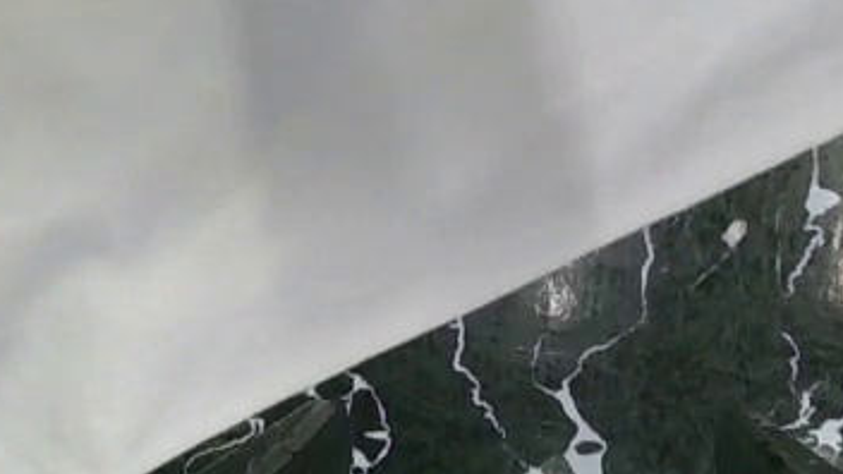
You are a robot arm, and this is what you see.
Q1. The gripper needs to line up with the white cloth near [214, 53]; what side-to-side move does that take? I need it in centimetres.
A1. 6.0 cm to the left.

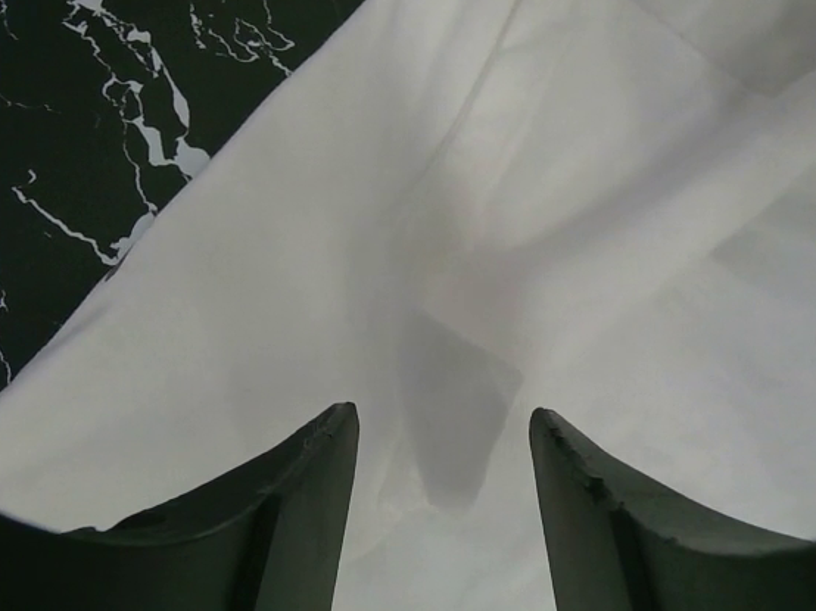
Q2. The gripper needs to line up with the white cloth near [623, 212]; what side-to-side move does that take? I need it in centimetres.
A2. 5.8 cm to the right.

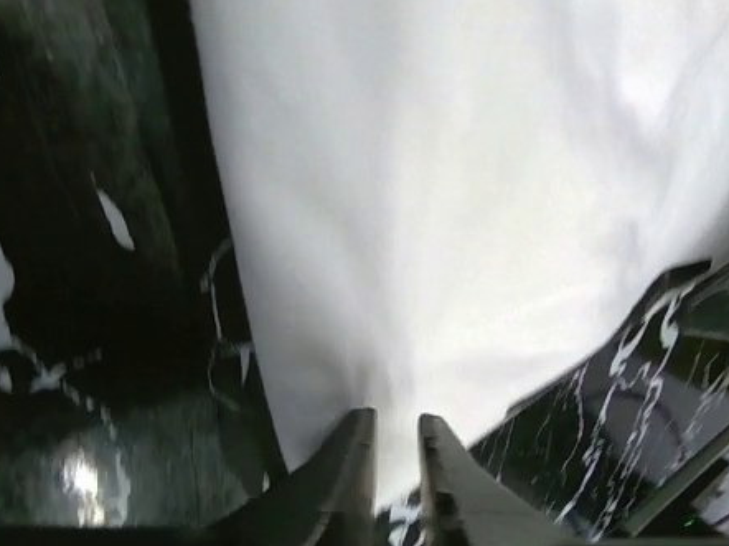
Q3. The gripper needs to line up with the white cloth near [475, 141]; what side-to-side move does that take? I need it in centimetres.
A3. 1.9 cm to the right.

